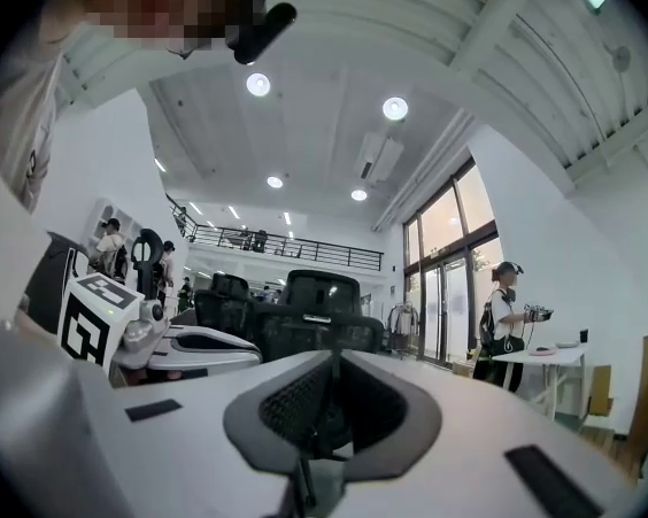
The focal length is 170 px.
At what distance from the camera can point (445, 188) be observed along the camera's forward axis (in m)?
3.70

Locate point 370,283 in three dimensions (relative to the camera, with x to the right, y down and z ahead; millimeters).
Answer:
(1638, 849, 5949)

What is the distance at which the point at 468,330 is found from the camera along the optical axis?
2.42 metres

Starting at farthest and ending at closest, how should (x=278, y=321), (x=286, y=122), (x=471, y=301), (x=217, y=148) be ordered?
1. (x=217, y=148)
2. (x=286, y=122)
3. (x=471, y=301)
4. (x=278, y=321)

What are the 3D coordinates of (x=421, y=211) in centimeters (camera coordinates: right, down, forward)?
(293.7, -147.0, 478.5)

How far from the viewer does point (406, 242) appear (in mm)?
5550

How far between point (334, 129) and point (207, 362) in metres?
5.25

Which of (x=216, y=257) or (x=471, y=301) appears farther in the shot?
(x=216, y=257)

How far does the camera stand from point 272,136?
436.4cm

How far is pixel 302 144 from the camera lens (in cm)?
456.7

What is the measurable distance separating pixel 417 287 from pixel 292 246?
4449 millimetres

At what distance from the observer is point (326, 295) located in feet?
1.90

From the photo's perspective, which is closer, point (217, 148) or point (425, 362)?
point (425, 362)

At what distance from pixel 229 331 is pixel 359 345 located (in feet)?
3.51

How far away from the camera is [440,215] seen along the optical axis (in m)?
3.86

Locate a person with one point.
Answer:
(504,321)

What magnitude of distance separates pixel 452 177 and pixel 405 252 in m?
2.75

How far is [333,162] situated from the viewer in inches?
197.72
